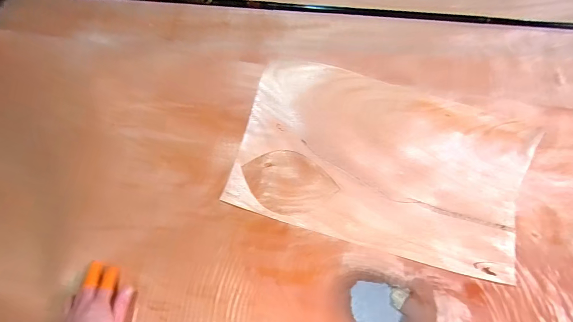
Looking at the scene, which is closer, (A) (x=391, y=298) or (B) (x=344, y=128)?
(A) (x=391, y=298)

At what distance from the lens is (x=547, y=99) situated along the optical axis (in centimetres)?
65.5

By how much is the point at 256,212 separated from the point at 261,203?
0.02 m

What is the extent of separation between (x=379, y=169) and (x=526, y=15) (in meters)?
0.63

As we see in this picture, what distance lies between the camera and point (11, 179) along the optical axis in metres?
0.95

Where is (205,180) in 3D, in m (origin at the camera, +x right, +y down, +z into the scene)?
(-0.155, 0.037, 0.590)

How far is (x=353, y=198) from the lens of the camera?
0.57 metres

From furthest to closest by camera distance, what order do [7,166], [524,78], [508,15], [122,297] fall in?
[7,166], [508,15], [524,78], [122,297]

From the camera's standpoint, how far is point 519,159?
0.55 metres

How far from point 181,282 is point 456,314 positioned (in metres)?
0.46

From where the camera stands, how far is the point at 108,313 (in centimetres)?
48.0

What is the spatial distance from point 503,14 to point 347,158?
605 millimetres

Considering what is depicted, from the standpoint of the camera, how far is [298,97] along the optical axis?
0.58 m

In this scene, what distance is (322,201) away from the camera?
56.8 centimetres

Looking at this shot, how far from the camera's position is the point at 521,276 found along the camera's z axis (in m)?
0.51

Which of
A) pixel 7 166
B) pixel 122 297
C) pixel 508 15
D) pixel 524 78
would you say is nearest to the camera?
pixel 122 297

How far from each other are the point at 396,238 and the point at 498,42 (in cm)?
54.0

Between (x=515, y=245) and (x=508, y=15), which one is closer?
(x=515, y=245)

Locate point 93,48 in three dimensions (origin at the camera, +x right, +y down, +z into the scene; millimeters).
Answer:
(-437, -256, 701)

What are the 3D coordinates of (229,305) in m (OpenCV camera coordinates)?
(-0.096, 0.244, 0.522)

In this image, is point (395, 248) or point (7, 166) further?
point (7, 166)

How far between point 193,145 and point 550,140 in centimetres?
64.8

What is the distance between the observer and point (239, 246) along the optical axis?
0.56 meters
